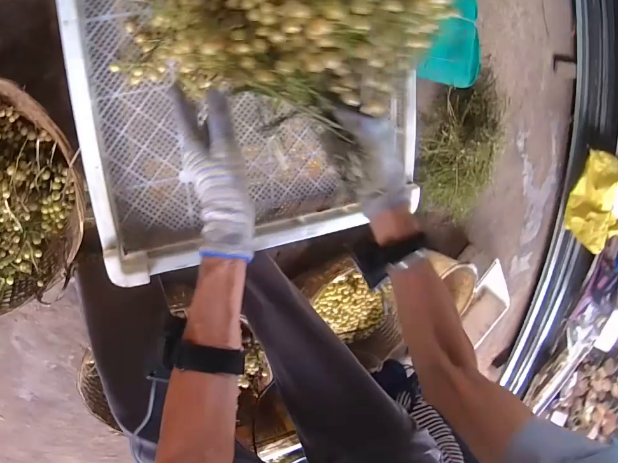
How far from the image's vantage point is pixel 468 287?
145.6 cm

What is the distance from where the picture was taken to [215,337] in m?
0.322

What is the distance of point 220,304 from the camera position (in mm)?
333

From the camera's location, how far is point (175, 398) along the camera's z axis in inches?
12.01

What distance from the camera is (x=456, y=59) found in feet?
3.160

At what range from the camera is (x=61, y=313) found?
880mm

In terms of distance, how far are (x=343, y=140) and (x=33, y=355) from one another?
1041mm

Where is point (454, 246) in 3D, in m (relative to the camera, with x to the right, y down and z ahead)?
(0.611, 0.067, 1.545)

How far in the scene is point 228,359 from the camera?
1.100 ft

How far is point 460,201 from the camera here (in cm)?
130.0

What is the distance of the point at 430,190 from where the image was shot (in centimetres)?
128.8

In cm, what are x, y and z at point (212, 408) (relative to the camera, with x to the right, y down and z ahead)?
(-7.5, 15.5, 30.9)

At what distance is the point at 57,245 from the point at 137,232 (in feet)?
0.899

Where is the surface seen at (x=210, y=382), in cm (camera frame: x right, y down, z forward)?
(-7.9, 13.2, 31.2)

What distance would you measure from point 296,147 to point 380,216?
269 millimetres
